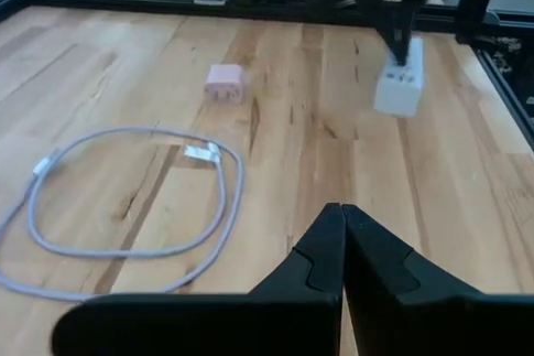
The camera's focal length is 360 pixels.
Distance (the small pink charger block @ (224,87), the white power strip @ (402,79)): 20.7 cm
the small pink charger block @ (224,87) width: 4.3 cm
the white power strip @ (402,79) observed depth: 39.6 cm
